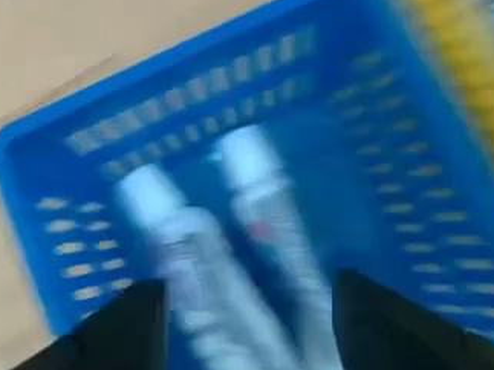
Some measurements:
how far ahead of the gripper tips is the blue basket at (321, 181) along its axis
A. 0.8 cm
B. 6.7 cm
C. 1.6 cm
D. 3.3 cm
B. 6.7 cm

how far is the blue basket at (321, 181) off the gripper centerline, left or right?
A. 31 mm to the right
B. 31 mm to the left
A. 31 mm to the right

